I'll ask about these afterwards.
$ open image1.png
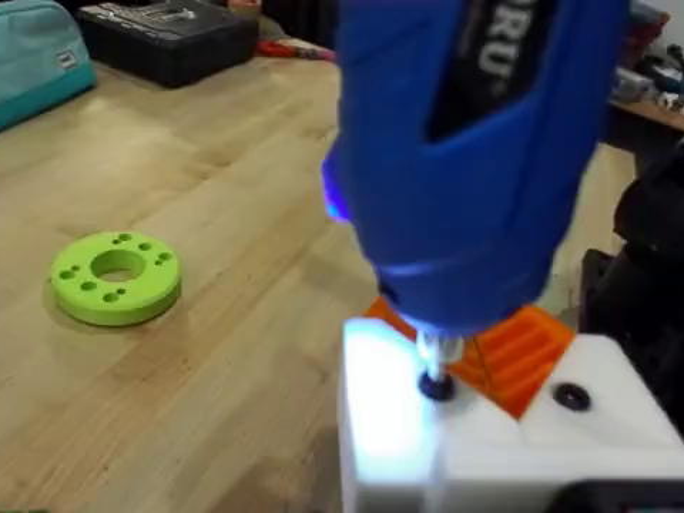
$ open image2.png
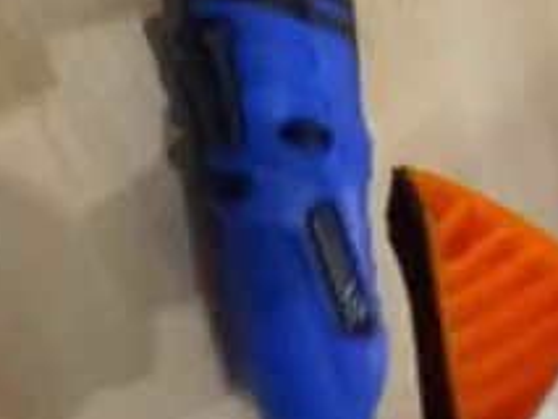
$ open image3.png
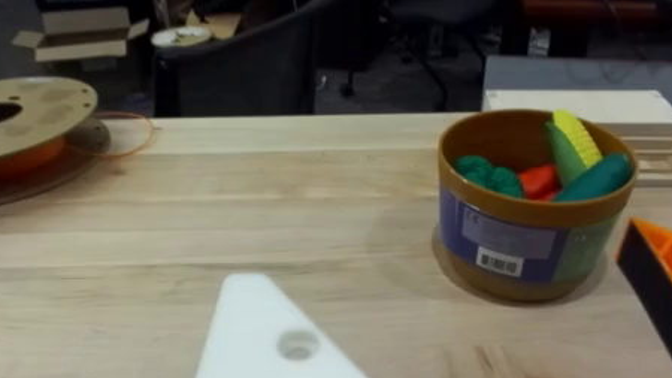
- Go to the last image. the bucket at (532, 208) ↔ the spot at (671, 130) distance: 27.7 cm
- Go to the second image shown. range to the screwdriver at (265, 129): 24.7 cm
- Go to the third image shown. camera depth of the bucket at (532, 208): 33.4 cm
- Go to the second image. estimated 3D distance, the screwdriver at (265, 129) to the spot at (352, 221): 4.0 cm
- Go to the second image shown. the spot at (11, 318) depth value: 25.5 cm
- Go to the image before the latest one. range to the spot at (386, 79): 32.0 cm
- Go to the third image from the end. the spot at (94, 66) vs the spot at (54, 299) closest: The spot at (54, 299)
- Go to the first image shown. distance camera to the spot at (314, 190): 56.0 cm
